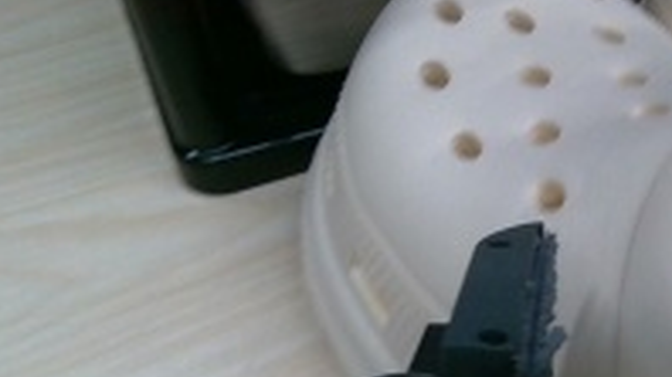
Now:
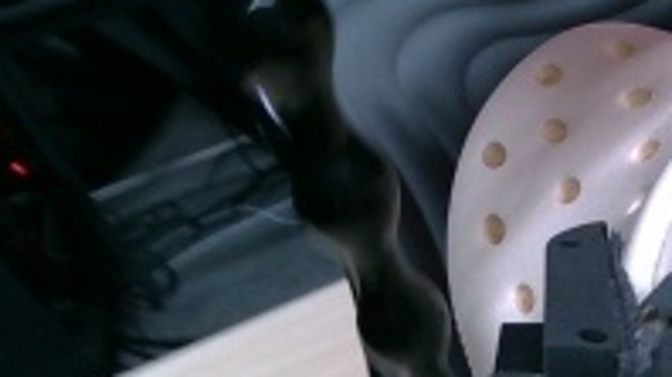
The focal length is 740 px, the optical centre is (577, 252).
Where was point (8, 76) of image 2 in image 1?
out of view
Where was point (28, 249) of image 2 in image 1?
out of view
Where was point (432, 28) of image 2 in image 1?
out of view
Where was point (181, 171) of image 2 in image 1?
out of view
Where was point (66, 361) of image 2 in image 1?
out of view
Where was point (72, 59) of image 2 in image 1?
out of view
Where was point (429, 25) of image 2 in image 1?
out of view
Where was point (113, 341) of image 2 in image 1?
out of view
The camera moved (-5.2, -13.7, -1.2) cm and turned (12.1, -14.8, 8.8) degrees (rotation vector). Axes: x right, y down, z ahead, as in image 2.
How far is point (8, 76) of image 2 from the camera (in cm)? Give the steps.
Match in image 1: out of view, so can't triangulate
Depth by eye: about 121.3 cm
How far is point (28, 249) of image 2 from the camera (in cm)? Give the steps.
Match in image 1: out of view, so can't triangulate
Depth by eye: about 151.3 cm
